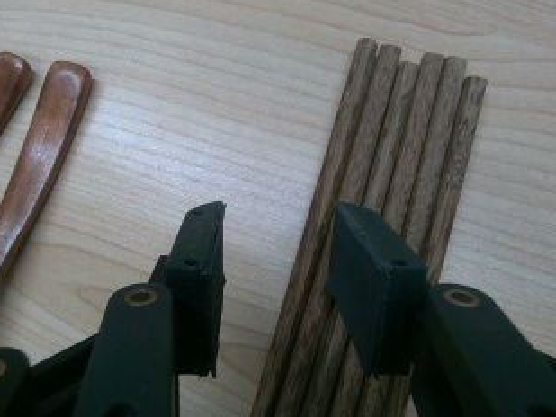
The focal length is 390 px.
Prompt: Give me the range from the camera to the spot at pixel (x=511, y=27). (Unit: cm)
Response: 14.3

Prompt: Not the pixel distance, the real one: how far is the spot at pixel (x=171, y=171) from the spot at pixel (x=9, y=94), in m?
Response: 0.067

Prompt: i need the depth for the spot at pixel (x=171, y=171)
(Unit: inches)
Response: 5.2

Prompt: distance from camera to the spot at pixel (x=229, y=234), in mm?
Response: 128

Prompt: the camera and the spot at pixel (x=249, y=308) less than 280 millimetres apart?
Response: Yes

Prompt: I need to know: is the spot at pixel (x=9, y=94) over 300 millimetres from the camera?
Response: No

